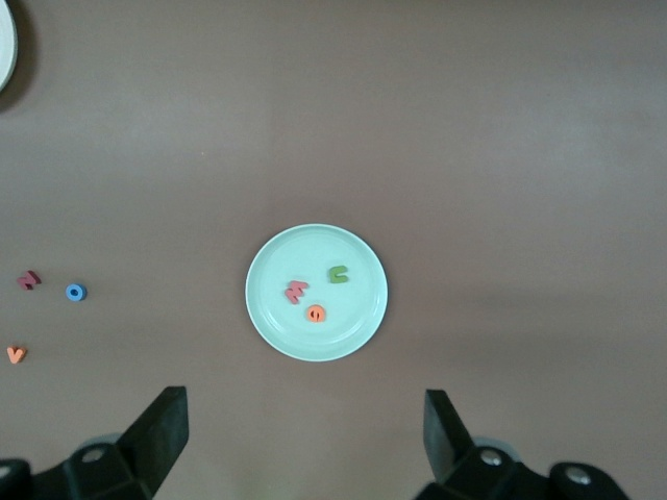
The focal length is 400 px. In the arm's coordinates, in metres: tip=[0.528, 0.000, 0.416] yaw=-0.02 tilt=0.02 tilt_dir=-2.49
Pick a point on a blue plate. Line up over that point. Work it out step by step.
Blue plate: at (320, 255)
Where the gripper would land: (330, 255)
Error right in the picture: about -0.014 m
Error up in the picture: about 0.000 m
Picture right, in the arm's axes = (cos(yaw), sin(yaw)) = (cos(-0.02), sin(-0.02)) = (1.000, -0.020)
Picture up, in the arm's axes = (-sin(yaw), cos(yaw)) = (0.020, 1.000)
Move = error right * picture right + error up * picture up = -0.014 * (1.000, -0.020) + 0.000 * (0.020, 1.000) = (-0.014, 0.000) m
Target = tip + move = (0.528, 0.000) + (-0.014, 0.000) = (0.514, 0.000) m
Distance to move = sqrt((-0.014)^2 + 0.000^2) = 0.014 m
Lined up before moving (within 0.02 m)? 0.014 < 0.02, so yes
